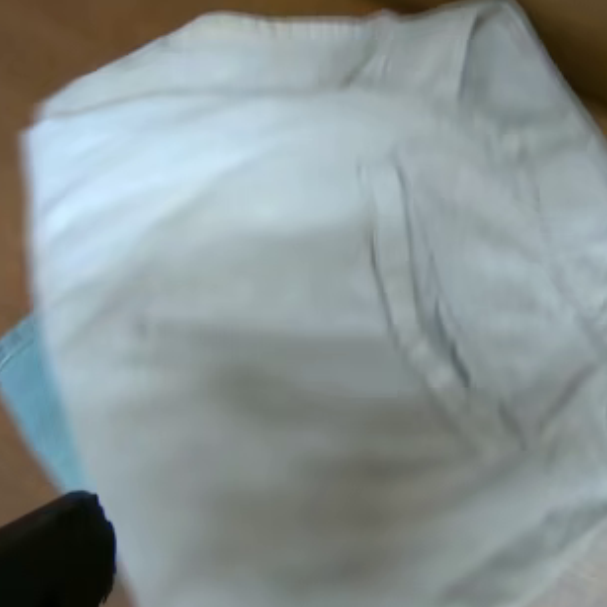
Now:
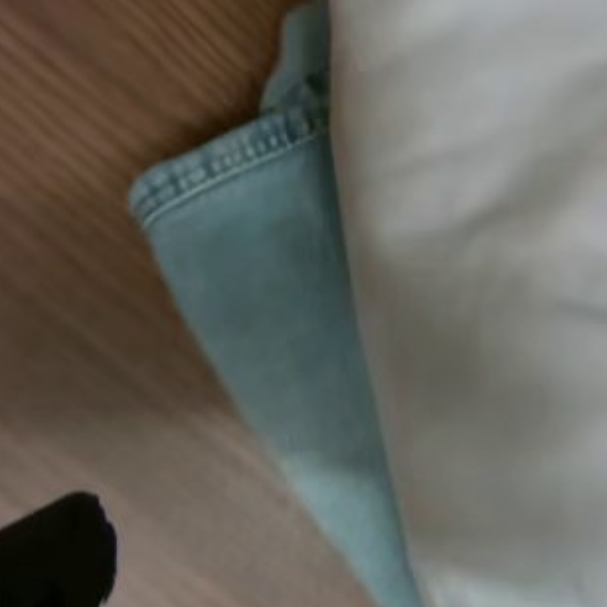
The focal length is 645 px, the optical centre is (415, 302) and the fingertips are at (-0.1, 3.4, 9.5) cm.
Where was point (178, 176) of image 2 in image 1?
[2, 348]
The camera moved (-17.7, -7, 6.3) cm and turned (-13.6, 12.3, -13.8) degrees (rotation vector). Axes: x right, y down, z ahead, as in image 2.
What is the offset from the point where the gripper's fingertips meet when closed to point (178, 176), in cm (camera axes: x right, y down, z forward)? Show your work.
Same point in image 1: (2, 348)
Lens distortion: small
Without the rotation = (2, 348) rotated by (13.6, -12.3, 13.8) degrees = (-226, 45)
Disparity in x = -226 - 178 = -404 px
Pixels from centre = -226 - 415 = -641 px
Depth = (focal length * move right - pixels from centre * move ahead) / disparity = (645 * (-17.7) - (-641) * 6.3) / (-404) = (-11416.5 - (-4038.3)) / (-404) = -7378.2 / (-404) = 18.3 cm
Right of the camera = (x - centre x) * depth / focal length = (178 - 415) * 18.3 / 645 = -6.7 cm
Down from the camera = (y - centre y) * depth / focal length = (176 - 302) * 18.3 / 645 = -3.6 cm
From the fingertips = (right, down, depth) - fingertips = (-6.7, -3.6, 18.3) - (-0.1, 3.4, 9.5) = (-6.6, -7.0, 8.8) cm
Would closing now pinch that exact spot? no
